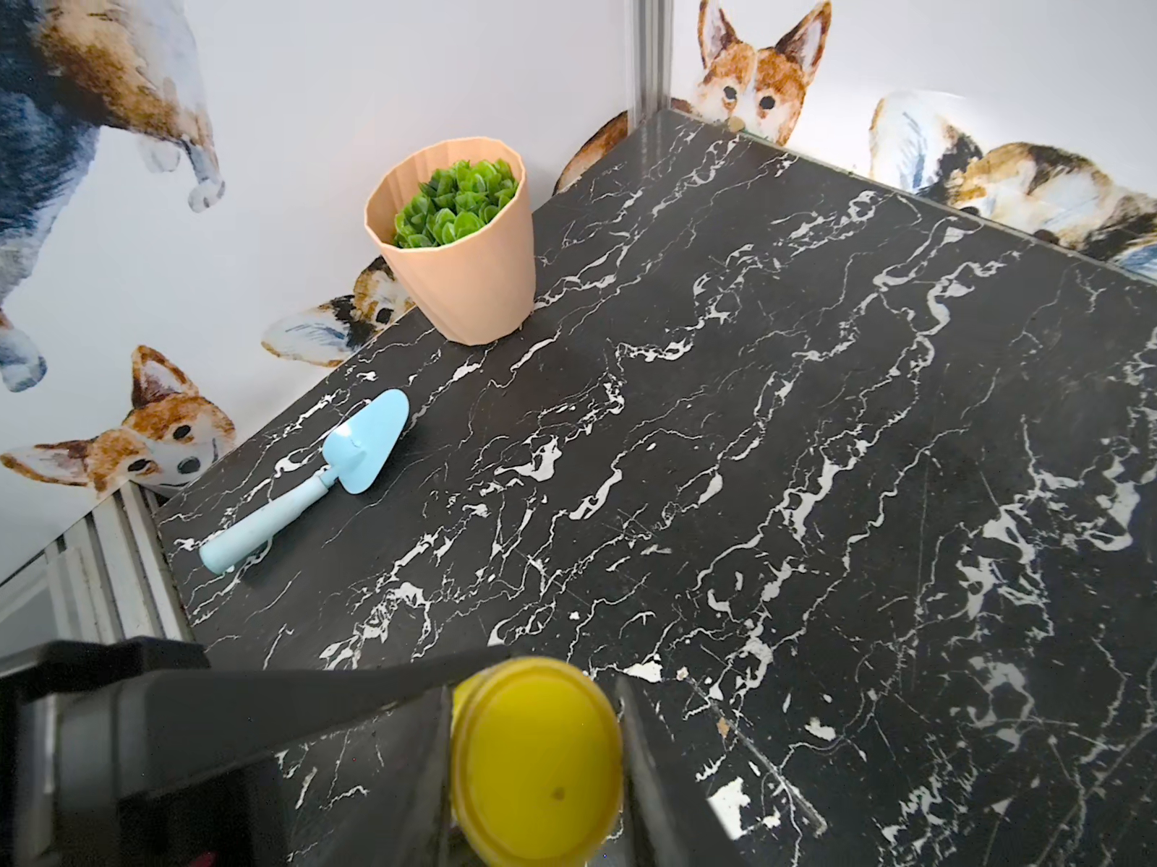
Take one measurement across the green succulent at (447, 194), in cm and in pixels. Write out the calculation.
Physical span ≈ 5.5 cm
Endpoints: (437, 170), (465, 236)
Span in pixels = √((465 - 437)² + (236 - 170)²) = 72 px
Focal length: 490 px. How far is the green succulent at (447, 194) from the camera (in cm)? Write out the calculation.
Depth = focal length · physical span / span in pixels = 490 · 5.5 / 72 = 37.4 cm
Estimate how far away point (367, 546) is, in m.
0.39
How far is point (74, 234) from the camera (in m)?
0.35
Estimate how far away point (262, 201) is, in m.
0.41
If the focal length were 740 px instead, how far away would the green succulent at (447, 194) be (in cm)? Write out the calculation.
Depth = focal length · physical span / span in pixels = 740 · 5.5 / 72 = 56.5 cm
